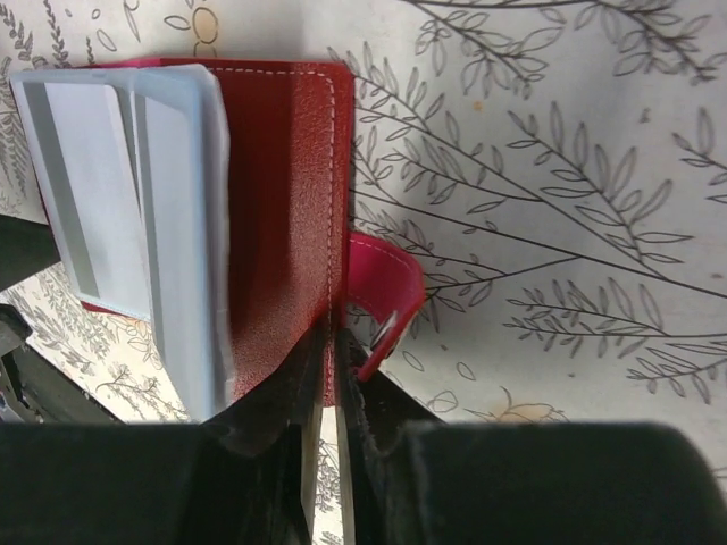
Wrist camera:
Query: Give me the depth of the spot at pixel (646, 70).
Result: 8.5 cm.
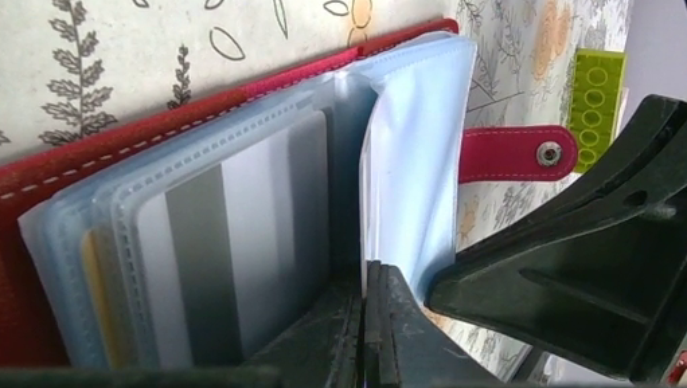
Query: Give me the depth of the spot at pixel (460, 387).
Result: 3.2 cm.
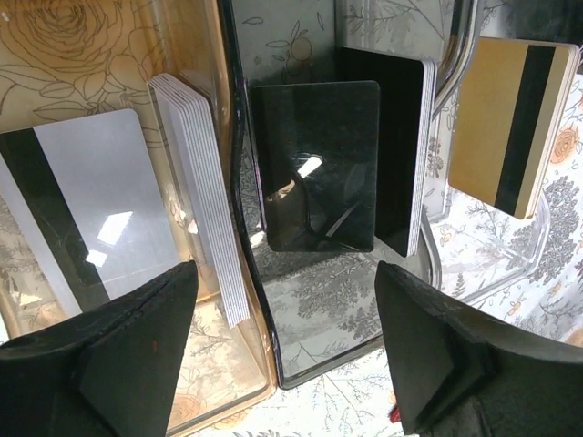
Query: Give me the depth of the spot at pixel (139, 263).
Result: 18.0 cm.
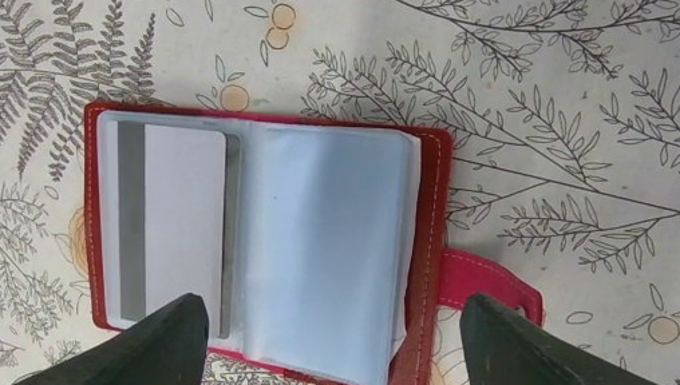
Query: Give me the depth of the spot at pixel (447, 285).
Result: 20.6 cm.
